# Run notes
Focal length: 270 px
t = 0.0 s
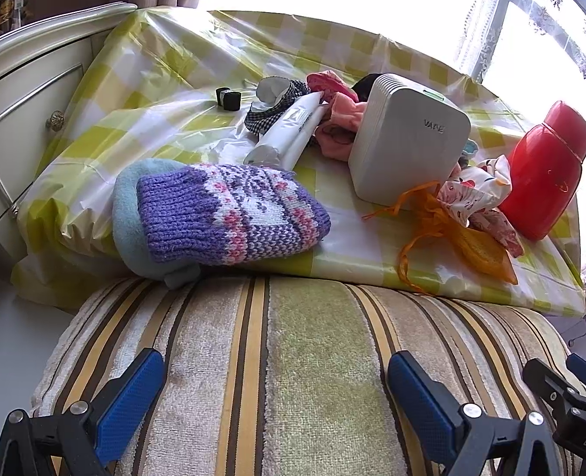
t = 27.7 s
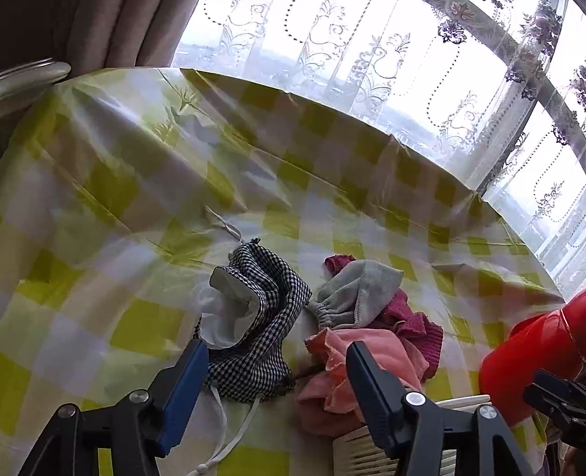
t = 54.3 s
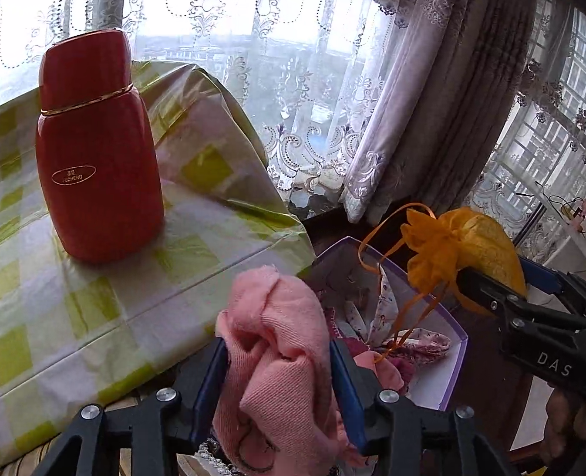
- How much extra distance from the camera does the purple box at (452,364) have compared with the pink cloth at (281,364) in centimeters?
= 19.9
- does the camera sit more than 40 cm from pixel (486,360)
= yep
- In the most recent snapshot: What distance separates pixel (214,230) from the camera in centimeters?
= 30.4
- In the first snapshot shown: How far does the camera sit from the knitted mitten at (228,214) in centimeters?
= 14.9
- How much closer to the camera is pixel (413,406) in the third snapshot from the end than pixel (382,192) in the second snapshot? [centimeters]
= 43.1
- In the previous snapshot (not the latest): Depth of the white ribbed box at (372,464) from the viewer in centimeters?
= 12.4
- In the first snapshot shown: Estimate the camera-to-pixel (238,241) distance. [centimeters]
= 14.8
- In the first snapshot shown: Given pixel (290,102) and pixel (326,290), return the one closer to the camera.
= pixel (326,290)
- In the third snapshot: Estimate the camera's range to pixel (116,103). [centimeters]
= 16.8
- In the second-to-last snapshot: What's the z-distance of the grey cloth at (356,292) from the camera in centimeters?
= 27.8
